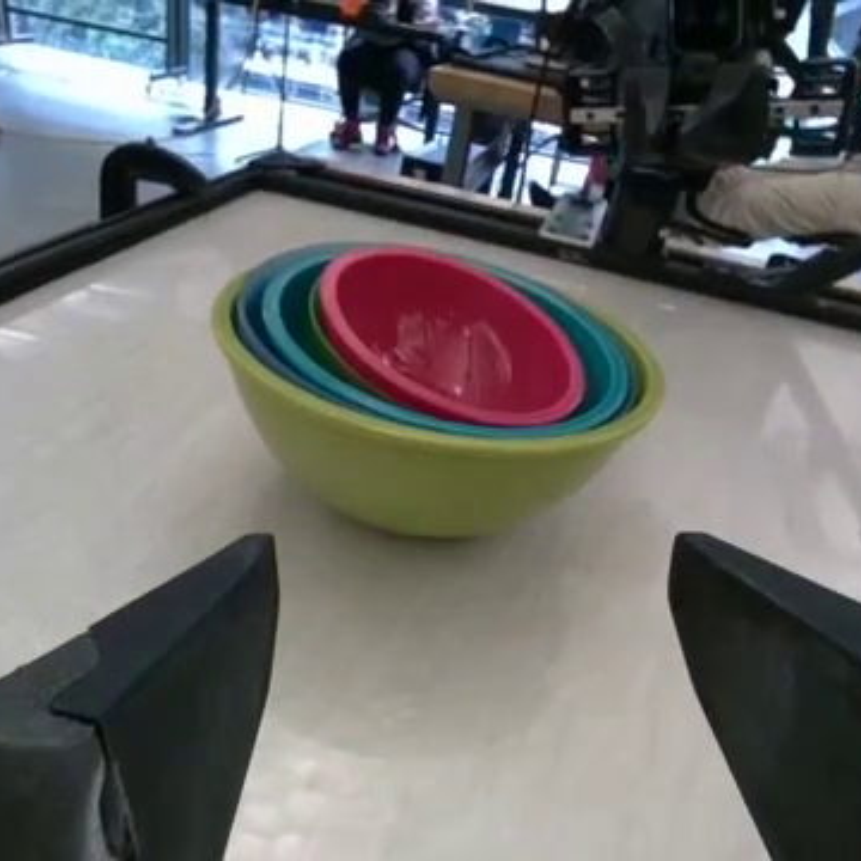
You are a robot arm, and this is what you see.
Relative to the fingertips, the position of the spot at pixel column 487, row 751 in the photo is lower.
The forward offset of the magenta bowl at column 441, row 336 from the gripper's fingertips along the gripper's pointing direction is 26.3 centimetres.
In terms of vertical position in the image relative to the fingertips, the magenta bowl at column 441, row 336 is further up.
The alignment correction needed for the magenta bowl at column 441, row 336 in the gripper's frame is 0.6 centimetres to the right and 2.4 centimetres down.
